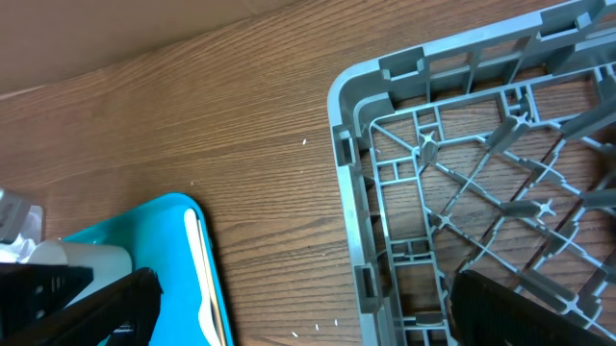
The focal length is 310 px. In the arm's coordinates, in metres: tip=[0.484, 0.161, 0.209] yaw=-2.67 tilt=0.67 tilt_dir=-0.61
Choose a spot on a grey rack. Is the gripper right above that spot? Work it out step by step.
Grey rack: pixel (559, 37)
Spot straight below the gripper: (368, 250)
Error right in the picture ≈ 0.119 m
Error up in the picture ≈ 0.131 m
Picture right, in the arm's axes = (cos(yaw), sin(yaw)) = (cos(-2.67), sin(-2.67)) = (-0.891, -0.454)
Picture up, in the arm's axes = (-sin(yaw), cos(yaw)) = (0.454, -0.891)
Move = error right × picture right + error up × picture up = 0.119 × (-0.891, -0.454) + 0.131 × (0.454, -0.891) = (-0.047, -0.171) m
New position = tip + move = (0.484, 0.161) + (-0.047, -0.171) = (0.437, -0.010) m
Length of the move = √((-0.047)² + (-0.171)²) = 0.177 m
Lined up (within 0.02 m)? 0.177 ≥ 0.02, so no
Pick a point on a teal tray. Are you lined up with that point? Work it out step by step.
Teal tray: pixel (146, 231)
Spot straight below the gripper: (368, 250)
Error right in the picture ≈ -0.297 m
Error up in the picture ≈ 0.002 m
Picture right, in the arm's axes = (cos(yaw), sin(yaw)) = (cos(-2.67), sin(-2.67)) = (-0.891, -0.454)
Picture up, in the arm's axes = (-sin(yaw), cos(yaw)) = (0.454, -0.891)
Move = error right × picture right + error up × picture up = -0.297 × (-0.891, -0.454) + 0.002 × (0.454, -0.891) = (0.266, 0.133) m
New position = tip + move = (0.484, 0.161) + (0.266, 0.133) = (0.750, 0.294) m
Length of the move = √(0.266² + 0.133²) = 0.297 m
Lined up (within 0.02 m)? 0.297 ≥ 0.02, so no
